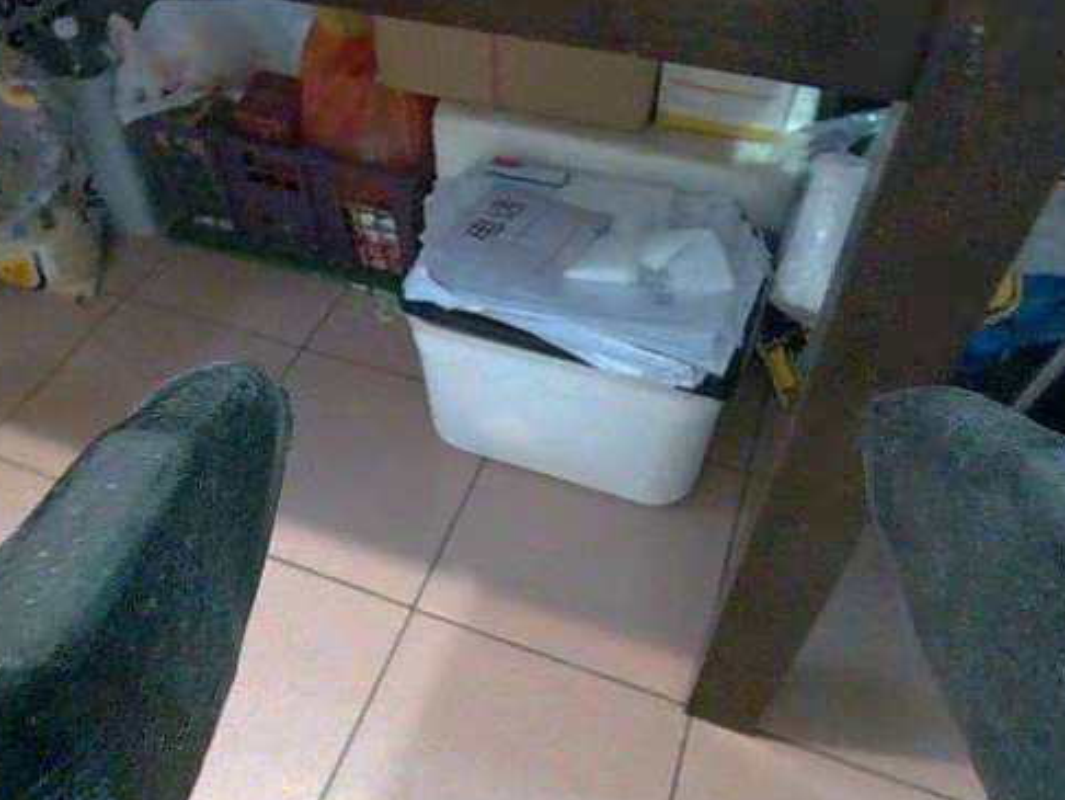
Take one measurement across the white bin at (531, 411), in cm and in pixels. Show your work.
Physical size ≈ 28.6 cm
Edges: (427, 383), (702, 457)
Apparent size = sqrt((702 - 427)^2 + (457 - 383)^2) = 285 px
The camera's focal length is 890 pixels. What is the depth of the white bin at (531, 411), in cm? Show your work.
Distance from the camera = focal length * physical size / apparent size = 890 * 28.6 / 285 = 89.3 cm
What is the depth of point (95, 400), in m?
1.067
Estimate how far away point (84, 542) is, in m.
0.064
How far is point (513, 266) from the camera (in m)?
0.822
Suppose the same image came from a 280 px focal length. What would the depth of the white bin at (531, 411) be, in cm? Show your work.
Distance from the camera = focal length * physical size / apparent size = 280 * 28.6 / 285 = 28.1 cm
